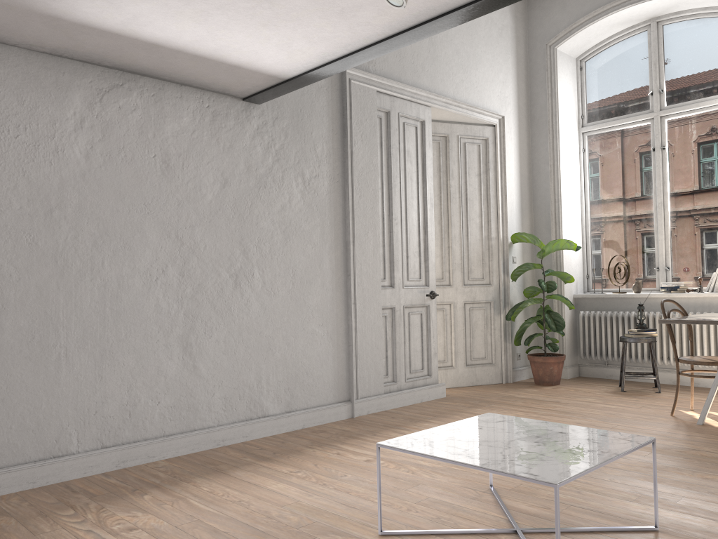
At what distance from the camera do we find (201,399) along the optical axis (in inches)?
166

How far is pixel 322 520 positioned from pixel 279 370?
1.90 metres

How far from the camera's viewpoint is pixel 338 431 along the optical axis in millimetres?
4637

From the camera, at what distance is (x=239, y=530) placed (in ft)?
9.07

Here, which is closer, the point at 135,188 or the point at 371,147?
the point at 135,188

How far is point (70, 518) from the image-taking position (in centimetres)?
296

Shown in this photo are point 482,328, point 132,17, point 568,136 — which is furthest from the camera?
point 568,136

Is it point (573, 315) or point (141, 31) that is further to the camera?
point (573, 315)

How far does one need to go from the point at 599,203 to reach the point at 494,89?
1.82 m

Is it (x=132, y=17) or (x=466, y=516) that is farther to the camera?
(x=132, y=17)

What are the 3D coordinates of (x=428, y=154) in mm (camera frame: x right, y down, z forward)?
(675, -1161, 6016)

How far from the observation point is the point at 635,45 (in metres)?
6.93

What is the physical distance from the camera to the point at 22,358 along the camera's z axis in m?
3.46

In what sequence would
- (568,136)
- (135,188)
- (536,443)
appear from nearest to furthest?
(536,443) < (135,188) < (568,136)

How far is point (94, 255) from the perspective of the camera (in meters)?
3.75

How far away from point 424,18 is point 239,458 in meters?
2.83

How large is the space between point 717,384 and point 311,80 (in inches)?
142

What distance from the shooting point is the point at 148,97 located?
4026 millimetres

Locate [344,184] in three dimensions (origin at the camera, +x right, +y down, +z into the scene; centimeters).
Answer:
(-12, -75, 520)

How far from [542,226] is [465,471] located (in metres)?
4.28

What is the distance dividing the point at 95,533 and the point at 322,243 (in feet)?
9.14

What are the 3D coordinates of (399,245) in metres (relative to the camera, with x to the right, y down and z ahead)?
(0.37, -0.27, 5.68)

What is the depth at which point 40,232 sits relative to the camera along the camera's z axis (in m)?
3.54
